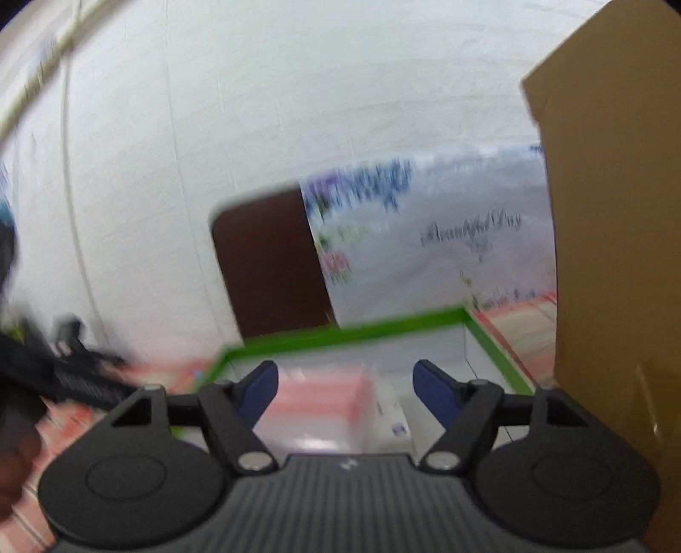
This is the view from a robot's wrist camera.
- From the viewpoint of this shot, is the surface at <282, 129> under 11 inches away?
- no
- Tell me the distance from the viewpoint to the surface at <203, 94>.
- It's roughly 427 millimetres from the lens.
